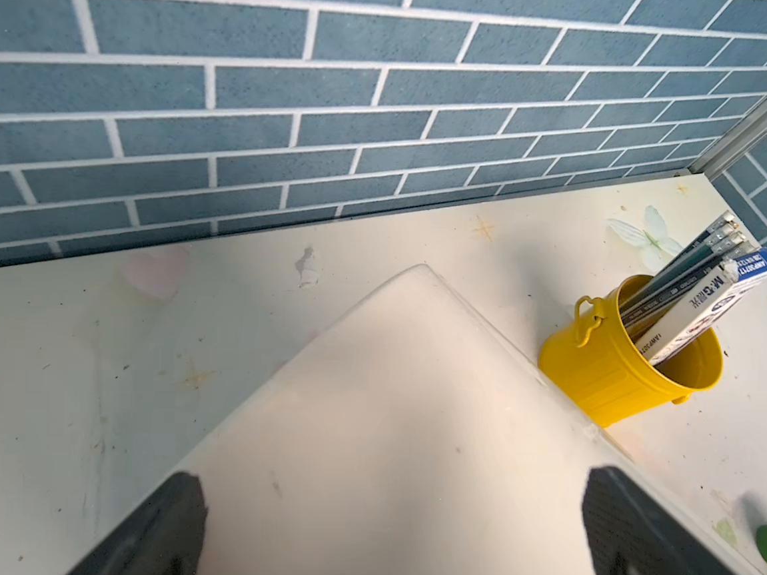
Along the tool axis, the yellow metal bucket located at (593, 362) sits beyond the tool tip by 22.2 cm.
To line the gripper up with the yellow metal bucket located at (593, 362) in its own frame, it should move 16.7 cm to the right and 17.9 cm down.
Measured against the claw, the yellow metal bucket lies right.
